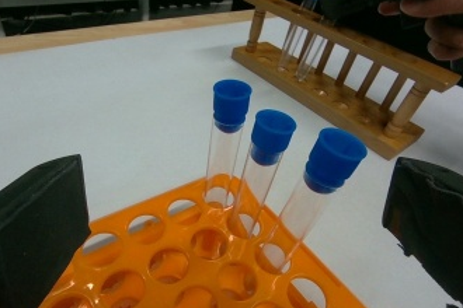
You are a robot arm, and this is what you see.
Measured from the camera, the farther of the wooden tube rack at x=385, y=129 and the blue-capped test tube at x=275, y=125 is the wooden tube rack.
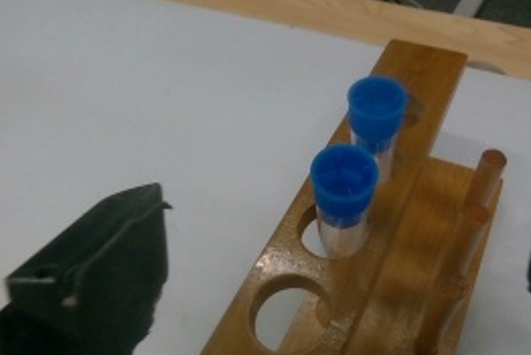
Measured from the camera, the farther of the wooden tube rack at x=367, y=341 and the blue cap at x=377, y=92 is the wooden tube rack.
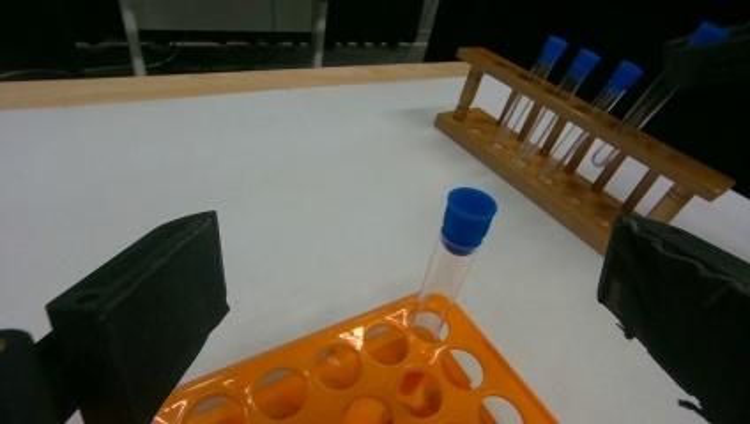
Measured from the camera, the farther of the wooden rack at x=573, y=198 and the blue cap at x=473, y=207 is the wooden rack.
